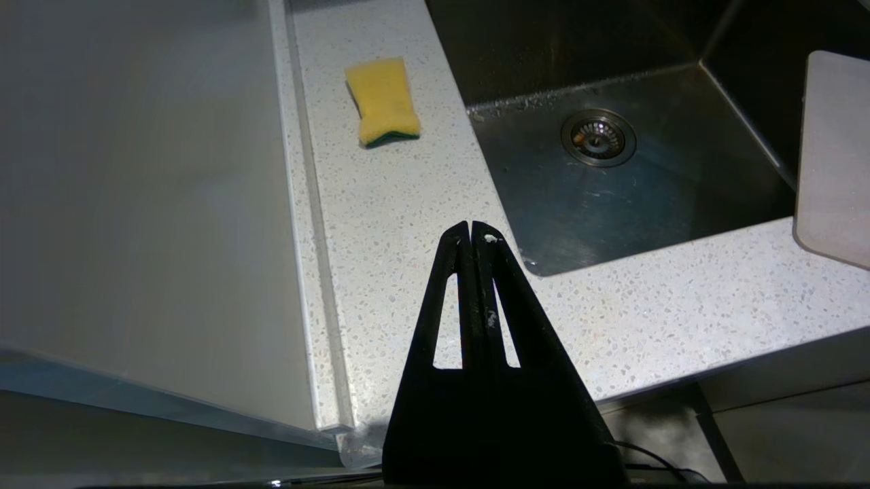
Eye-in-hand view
(1) Would turning the camera left swing it toward or away from the steel sink near (611, 190)?
Solution: Away from
(2) Which thirds line would the steel sink near (611, 190) have to cross the centre of the frame to reach: left or right?
Solution: Left
